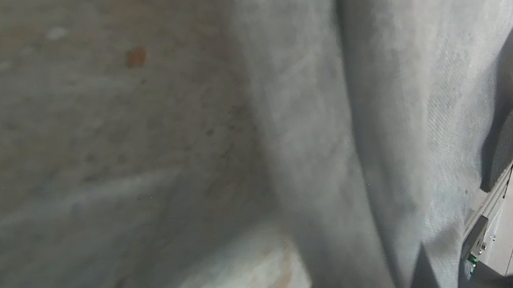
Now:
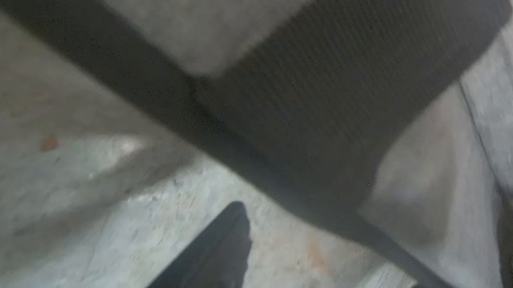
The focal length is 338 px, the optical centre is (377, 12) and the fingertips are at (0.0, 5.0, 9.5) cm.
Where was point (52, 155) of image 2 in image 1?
[138, 74]
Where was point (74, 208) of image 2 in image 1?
[152, 150]
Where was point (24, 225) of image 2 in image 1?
[98, 169]
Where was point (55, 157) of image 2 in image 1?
[141, 78]
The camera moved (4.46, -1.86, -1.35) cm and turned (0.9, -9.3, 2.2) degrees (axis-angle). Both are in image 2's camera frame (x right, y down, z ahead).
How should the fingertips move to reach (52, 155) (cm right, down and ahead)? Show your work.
In image 1: (138, 74)
Lens distortion: small
Without the rotation = (138, 74) rotated by (-0.9, 9.3, -2.2) degrees = (214, 81)
Shift in x = 214 − 52 = 162 px
Pixels from centre = 214 − 377 = -163 px
Depth = (focal length × move right − pixels from centre × move ahead) / shift = (338 × 4.46 − (-163) × (-1.35)) / 162 = (1507.48 − 220.05) / 162 = 1287.43 / 162 = 7.9 cm
Right of the camera ≈ -7.6 cm
Down from the camera ≈ 3.2 cm
From the fingertips = (right, down, depth) − fingertips = (-7.6, 3.2, 7.9) − (0.0, 5.0, 9.5) = (-7.6, -1.8, -1.6) cm
Between the fingers? no
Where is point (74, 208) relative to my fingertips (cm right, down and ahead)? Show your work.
In image 1: (152, 150)
Lens distortion: small
Without the rotation = (152, 150) rotated by (-0.9, 9.3, -2.2) degrees = (228, 151)
Shift in x = 228 − 74 = 154 px
Pixels from centre = 228 − 377 = -149 px
Depth = (focal length × move right − pixels from centre × move ahead) / shift = (338 × 4.46 − (-149) × (-1.35)) / 154 = (1507.48 − 201.15) / 154 = 1306.33 / 154 = 8.5 cm
Right of the camera ≈ -7.7 cm
Down from the camera ≈ 4.7 cm
From the fingertips = (right, down, depth) − fingertips = (-7.7, 4.7, 8.5) − (0.0, 5.0, 9.5) = (-7.7, -0.3, -1.0) cm
Between the fingers? no
